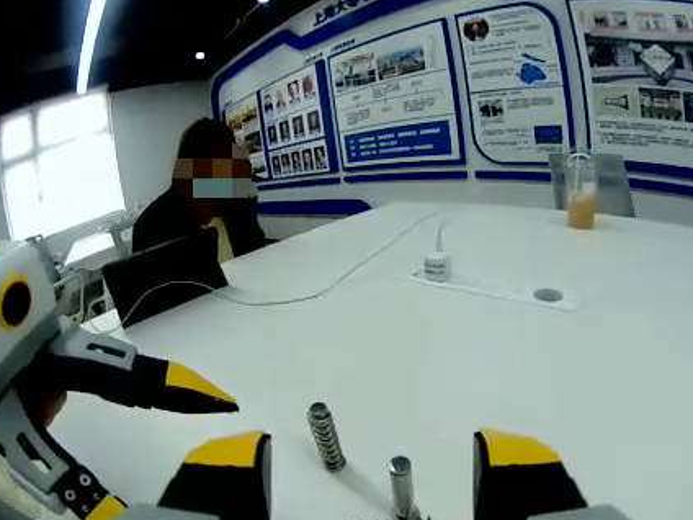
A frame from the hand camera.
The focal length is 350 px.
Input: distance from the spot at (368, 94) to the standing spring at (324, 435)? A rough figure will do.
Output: It comes to 2.7 m.
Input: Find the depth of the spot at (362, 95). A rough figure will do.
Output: That's 2.6 m.
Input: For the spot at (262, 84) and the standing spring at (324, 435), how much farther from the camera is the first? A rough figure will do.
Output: It's 3.2 m deeper.
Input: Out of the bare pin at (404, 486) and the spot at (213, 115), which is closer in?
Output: Going with the bare pin at (404, 486).
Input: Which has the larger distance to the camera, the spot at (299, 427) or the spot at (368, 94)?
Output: The spot at (368, 94), by depth.
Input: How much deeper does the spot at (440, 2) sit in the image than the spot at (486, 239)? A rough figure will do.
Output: Around 1.1 m, I think.
